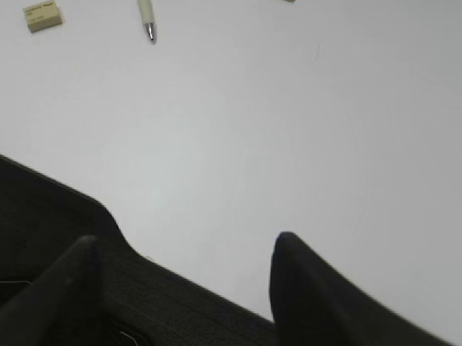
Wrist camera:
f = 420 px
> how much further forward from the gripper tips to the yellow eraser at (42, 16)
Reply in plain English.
The yellow eraser at (42, 16) lies ahead of the gripper tips, along the gripper axis, by 32.4 centimetres.
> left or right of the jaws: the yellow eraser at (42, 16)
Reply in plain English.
In this image, the yellow eraser at (42, 16) sits on the gripper's left.
